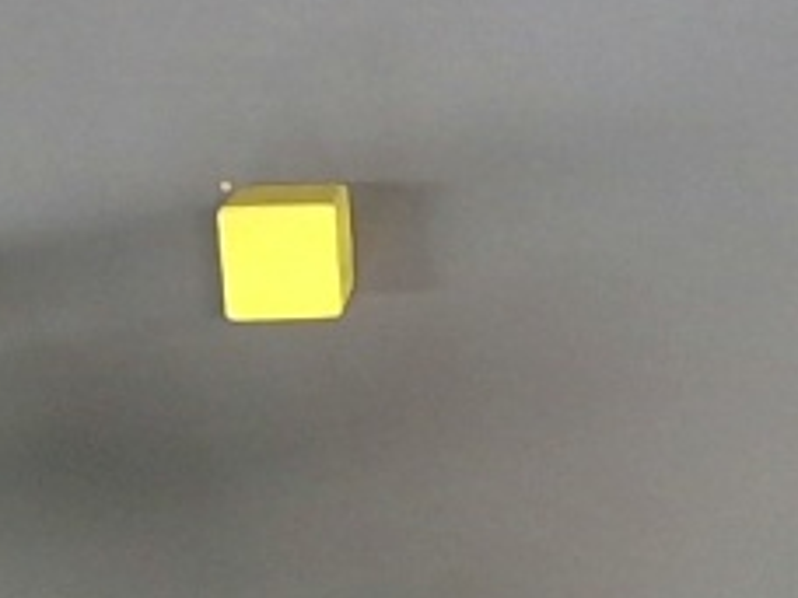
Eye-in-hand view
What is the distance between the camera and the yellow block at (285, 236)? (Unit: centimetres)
Around 55.2 cm

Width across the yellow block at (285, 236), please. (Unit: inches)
Around 2.1 in

